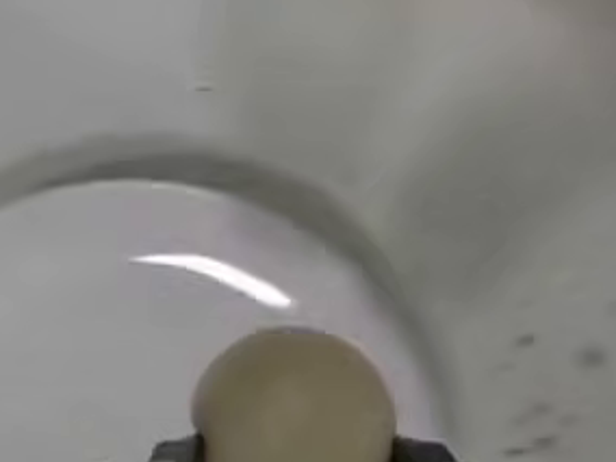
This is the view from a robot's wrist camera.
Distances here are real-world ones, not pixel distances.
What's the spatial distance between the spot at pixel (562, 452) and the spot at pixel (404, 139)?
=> 208 millimetres.
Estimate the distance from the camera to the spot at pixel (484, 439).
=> 414 millimetres.
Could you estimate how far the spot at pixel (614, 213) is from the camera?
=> 422 millimetres.
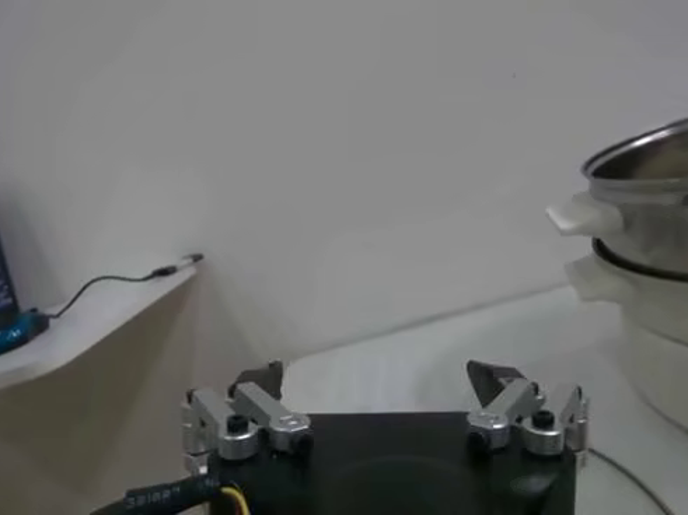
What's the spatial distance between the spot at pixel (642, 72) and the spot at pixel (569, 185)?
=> 175 millimetres.
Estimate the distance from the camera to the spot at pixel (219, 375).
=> 832 millimetres.
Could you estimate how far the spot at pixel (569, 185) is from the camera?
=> 674 millimetres.
